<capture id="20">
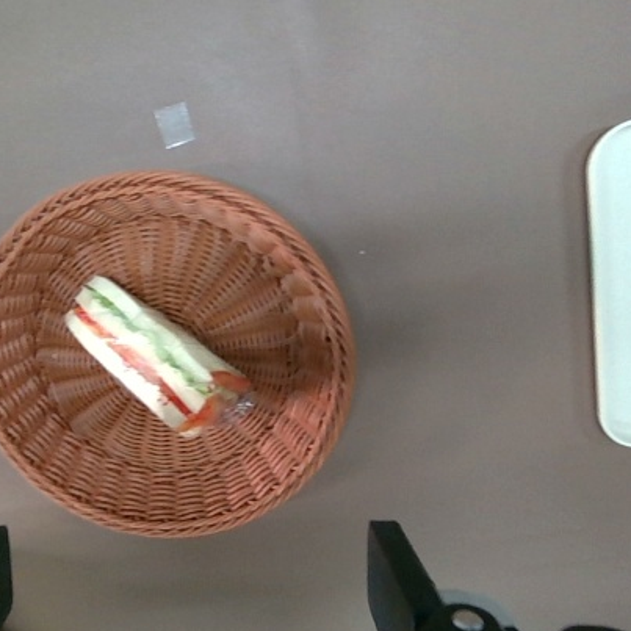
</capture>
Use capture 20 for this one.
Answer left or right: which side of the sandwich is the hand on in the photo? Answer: right
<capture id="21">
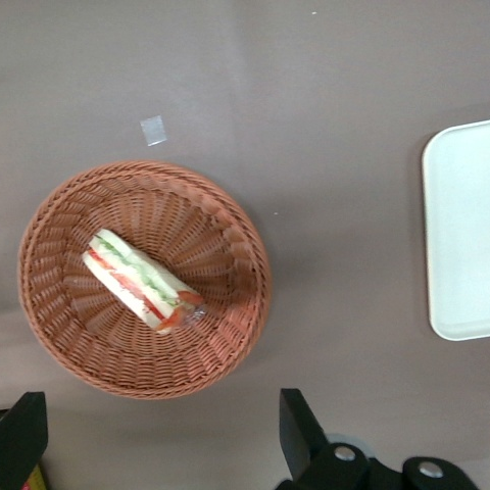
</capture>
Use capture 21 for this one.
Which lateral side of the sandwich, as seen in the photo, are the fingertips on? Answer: right
